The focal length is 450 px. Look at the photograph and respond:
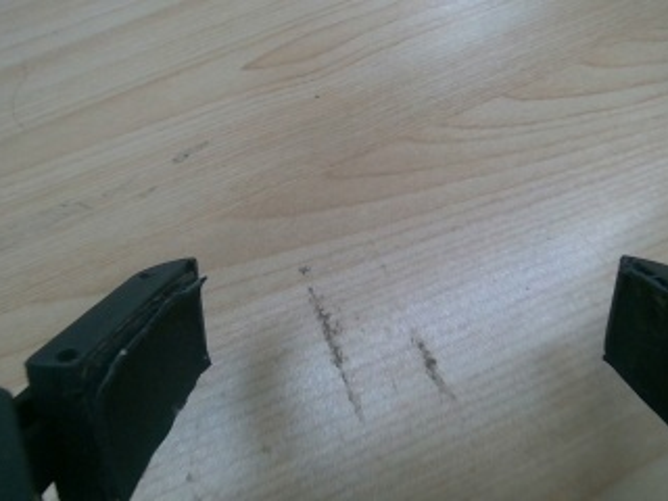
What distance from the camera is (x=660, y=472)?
99 mm

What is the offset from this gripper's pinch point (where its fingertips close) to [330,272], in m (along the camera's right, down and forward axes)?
(-0.016, 0.000, 0.013)

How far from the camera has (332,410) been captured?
4.38 inches

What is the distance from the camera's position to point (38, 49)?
17.3cm

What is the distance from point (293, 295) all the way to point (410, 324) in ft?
0.11

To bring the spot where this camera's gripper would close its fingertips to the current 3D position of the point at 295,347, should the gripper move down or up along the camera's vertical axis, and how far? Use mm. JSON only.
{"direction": "down", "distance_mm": 19}

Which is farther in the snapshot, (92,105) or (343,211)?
(92,105)

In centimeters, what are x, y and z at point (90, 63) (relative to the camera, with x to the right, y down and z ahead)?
(-8.8, -6.8, 16.7)

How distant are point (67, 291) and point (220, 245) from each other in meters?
0.04

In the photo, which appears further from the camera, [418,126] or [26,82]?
[26,82]

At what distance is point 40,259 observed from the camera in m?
0.14

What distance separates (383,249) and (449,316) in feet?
0.08

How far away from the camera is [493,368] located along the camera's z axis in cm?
11.1

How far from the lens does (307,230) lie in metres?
0.13

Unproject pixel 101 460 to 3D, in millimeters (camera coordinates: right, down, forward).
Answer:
(-32, 29, 62)

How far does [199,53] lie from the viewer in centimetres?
16.3

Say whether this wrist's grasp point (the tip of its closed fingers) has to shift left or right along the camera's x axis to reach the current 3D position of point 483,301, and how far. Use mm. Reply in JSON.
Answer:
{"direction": "right", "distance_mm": 24}

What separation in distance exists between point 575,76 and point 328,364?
120 millimetres

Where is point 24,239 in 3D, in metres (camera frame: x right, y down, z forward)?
(-0.093, -0.003, 0.138)

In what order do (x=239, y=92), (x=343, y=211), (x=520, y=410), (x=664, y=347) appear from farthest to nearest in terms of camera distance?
1. (x=239, y=92)
2. (x=343, y=211)
3. (x=520, y=410)
4. (x=664, y=347)

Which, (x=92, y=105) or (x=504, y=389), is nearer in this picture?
(x=504, y=389)

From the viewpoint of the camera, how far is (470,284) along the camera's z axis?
0.12 metres

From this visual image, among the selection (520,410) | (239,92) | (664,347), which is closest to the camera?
(664,347)

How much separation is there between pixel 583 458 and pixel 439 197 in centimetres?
7.5

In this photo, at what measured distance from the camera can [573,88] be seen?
5.53 inches

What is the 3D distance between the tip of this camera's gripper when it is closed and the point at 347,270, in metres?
0.02

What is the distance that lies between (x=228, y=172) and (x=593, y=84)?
0.391 ft
